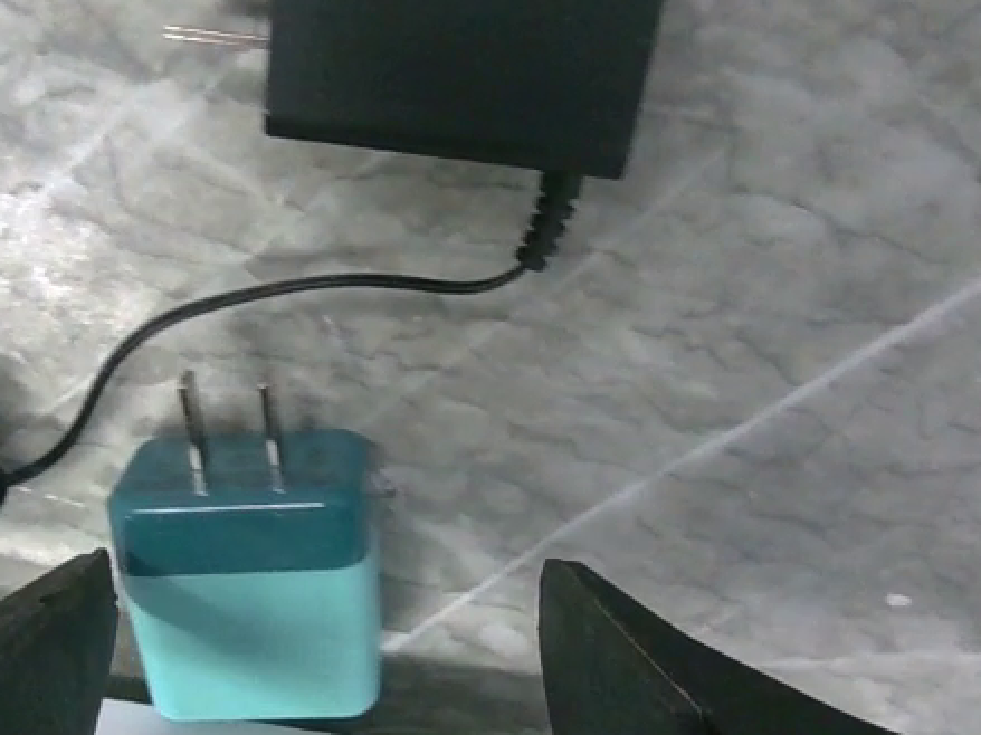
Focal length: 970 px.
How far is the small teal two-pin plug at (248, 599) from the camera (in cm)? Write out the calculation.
Physical size ≈ 4.9 cm
Opposite edges: (235, 435), (258, 720)
Size in the image = √((258 − 235)² + (720 − 435)²) = 286 px
Depth = focal length × physical size ÷ size in the image = 970 × 4.9 ÷ 286 = 16.6 cm
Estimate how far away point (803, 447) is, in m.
0.169
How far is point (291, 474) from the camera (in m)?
0.154
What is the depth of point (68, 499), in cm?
18.0
